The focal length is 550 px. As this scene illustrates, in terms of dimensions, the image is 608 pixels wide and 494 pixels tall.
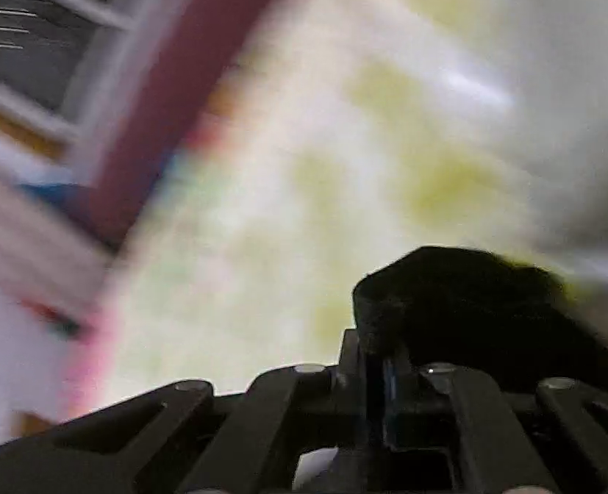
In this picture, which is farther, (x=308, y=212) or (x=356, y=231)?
(x=308, y=212)

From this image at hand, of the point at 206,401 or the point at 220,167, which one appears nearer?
the point at 206,401

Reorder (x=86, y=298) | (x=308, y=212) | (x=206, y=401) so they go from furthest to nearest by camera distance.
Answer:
(x=86, y=298)
(x=308, y=212)
(x=206, y=401)

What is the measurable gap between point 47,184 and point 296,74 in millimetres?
2185

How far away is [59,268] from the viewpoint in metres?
2.51

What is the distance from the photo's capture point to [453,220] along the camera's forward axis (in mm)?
297

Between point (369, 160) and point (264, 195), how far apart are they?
0.23 meters

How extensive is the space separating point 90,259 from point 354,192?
91.89 inches

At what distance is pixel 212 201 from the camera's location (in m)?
0.86

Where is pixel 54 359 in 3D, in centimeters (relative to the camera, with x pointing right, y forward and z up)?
(-128.0, 256.2, -58.0)

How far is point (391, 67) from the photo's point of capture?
0.49 metres

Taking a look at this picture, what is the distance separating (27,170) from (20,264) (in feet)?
1.51

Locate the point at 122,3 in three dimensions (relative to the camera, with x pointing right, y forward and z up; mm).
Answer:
(-855, 2236, 1089)

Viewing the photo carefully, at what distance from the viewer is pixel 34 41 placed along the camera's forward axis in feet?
7.62

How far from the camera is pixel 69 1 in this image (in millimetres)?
2221

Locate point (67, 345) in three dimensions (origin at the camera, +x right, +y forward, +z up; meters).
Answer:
(-1.249, 2.666, -0.524)

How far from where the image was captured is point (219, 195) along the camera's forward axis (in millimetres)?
846

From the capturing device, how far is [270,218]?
1.951 ft

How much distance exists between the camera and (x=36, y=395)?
2.35 meters

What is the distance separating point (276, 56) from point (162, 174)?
1508 mm

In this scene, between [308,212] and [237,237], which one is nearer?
[308,212]

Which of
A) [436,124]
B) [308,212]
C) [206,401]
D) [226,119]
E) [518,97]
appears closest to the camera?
[206,401]

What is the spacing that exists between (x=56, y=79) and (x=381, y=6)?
2.36 metres
